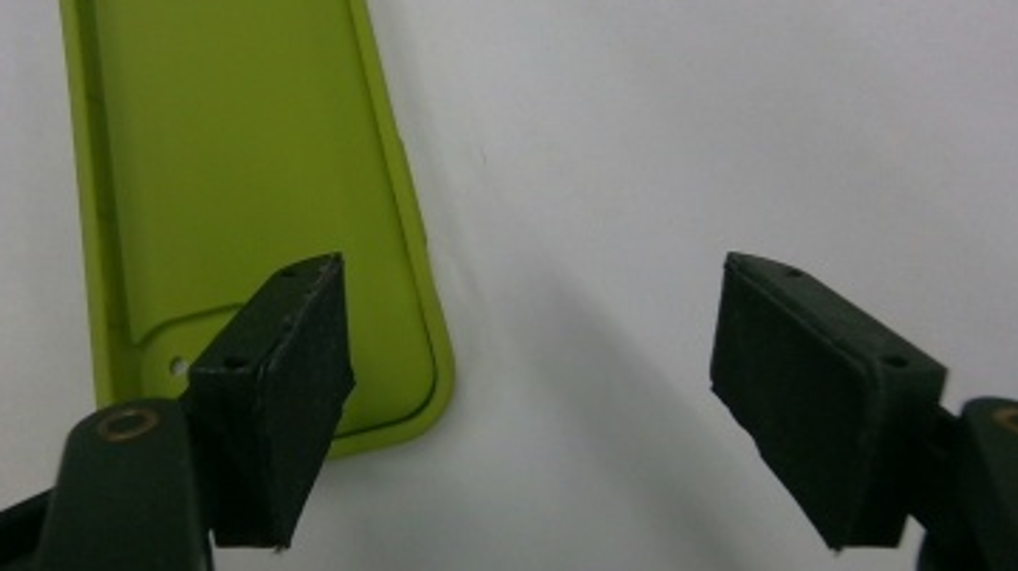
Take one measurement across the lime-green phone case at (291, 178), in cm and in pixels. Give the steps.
Actual span: about 7.7 cm
Edge pixels: (81, 199), (405, 168)
Span in pixels = sqrt((405 - 81)^2 + (199 - 168)^2) = 325 px
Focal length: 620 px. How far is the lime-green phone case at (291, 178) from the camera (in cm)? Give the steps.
Depth = focal length * actual span / span in pixels = 620 * 7.7 / 325 = 14.7 cm
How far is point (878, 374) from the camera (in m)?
0.064
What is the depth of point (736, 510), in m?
0.139
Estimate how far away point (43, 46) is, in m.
0.166
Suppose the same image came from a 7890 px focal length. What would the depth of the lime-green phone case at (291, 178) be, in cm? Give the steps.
Depth = focal length * actual span / span in pixels = 7890 * 7.7 / 325 = 186.9 cm
